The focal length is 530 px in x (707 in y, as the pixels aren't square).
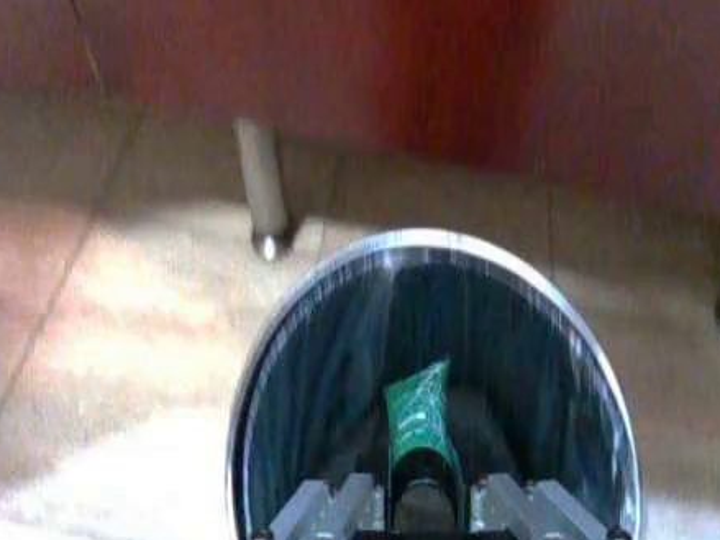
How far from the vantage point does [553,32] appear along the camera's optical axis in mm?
414

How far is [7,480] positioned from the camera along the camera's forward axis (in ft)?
1.870

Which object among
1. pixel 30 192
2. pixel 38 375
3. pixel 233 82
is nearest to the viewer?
pixel 233 82

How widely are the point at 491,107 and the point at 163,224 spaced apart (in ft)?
1.521

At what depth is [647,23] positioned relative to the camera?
0.394 metres

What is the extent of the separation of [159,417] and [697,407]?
0.617 m

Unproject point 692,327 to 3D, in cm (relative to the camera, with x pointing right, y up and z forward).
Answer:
(42.1, -5.4, 64.8)

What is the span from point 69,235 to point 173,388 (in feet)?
0.775

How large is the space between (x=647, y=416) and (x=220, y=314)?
51.4 cm

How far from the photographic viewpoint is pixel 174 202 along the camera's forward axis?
747mm

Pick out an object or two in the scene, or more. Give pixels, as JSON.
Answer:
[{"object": "bin", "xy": [281, 386]}, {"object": "green tube", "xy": [419, 409]}]

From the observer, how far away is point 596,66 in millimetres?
422

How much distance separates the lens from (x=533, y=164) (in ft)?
1.608

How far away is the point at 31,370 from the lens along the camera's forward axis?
0.631m

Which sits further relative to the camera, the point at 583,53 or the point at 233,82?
the point at 233,82

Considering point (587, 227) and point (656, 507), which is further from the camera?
point (587, 227)

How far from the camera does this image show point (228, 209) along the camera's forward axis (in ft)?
2.429

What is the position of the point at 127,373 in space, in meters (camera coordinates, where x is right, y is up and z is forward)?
(-0.267, -0.090, 0.629)
